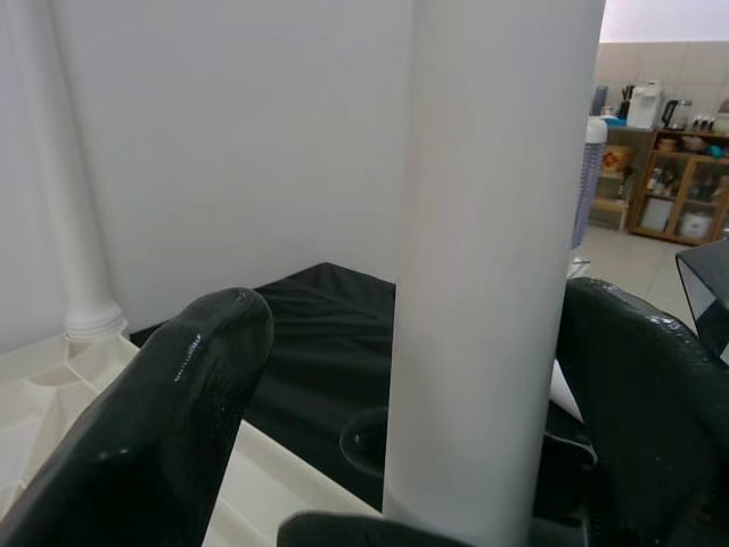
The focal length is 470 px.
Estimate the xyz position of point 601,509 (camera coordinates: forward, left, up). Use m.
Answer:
(0.079, -0.040, -0.041)

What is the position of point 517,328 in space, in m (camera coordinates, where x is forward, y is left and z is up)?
(0.079, -0.026, -0.010)

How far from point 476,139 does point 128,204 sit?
460mm

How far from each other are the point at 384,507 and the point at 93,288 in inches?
17.04

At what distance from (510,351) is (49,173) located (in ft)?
1.44

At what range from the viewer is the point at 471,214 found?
0.07 m

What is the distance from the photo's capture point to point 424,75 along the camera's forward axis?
7.5 cm

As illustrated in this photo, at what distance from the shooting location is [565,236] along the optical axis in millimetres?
80

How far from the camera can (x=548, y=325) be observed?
0.08m

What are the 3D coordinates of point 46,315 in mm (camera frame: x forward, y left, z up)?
(406, 285, -37)

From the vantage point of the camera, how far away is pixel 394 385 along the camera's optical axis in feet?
0.29

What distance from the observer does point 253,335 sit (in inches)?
3.46

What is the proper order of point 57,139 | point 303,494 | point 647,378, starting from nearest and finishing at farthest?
point 647,378, point 303,494, point 57,139

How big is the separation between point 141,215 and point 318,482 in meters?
0.32

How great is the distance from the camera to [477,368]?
80 mm

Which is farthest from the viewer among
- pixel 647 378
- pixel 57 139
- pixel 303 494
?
pixel 57 139

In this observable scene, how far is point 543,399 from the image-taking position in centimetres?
8.5

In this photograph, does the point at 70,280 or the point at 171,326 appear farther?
the point at 70,280

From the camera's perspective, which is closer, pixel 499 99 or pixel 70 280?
pixel 499 99

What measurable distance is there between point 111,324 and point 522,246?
471 mm

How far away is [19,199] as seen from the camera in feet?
1.23

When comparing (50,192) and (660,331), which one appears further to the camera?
(50,192)
